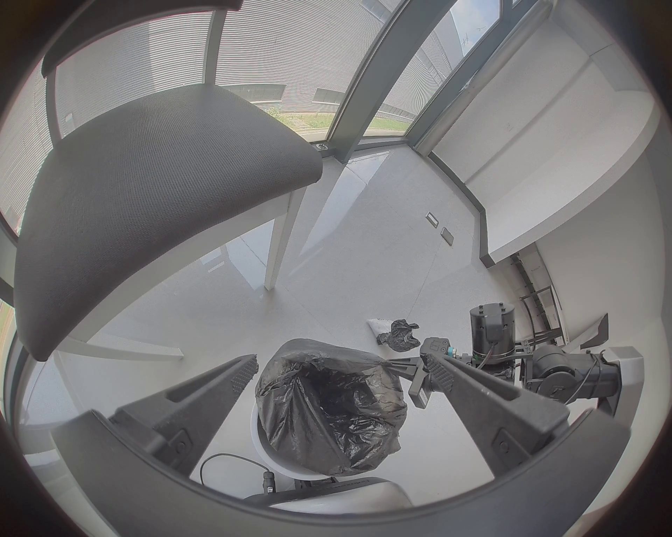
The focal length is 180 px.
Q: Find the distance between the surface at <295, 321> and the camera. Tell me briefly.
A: Maybe 53.8 cm.
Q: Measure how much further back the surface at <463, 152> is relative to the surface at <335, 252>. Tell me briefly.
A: Roughly 101.8 cm.
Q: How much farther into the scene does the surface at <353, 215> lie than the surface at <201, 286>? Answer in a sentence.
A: The surface at <353, 215> sits 39.0 cm further back.
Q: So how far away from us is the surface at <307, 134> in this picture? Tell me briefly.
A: 81.1 cm, roughly.
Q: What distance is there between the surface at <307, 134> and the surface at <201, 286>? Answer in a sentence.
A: That's roughly 87.7 cm.
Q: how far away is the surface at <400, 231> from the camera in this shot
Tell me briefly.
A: About 95.7 cm.
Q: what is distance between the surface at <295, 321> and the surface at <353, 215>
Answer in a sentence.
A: It's about 56.2 cm.
